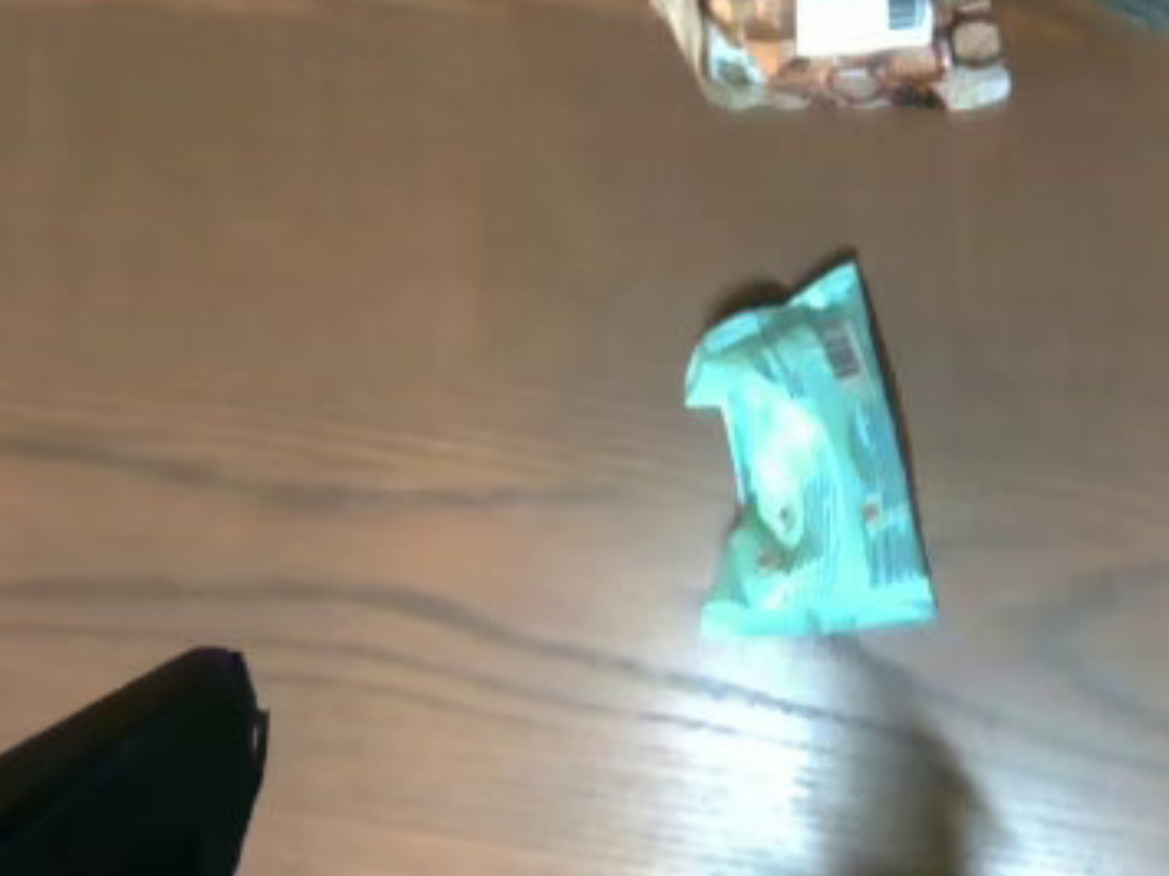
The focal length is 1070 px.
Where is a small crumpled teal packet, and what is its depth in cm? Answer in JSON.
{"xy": [808, 446], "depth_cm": 35.9}
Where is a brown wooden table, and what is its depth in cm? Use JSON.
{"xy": [146, 235], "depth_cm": 44.1}
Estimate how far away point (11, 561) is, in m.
0.457
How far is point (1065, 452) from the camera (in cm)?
38.8
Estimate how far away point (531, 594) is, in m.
0.420
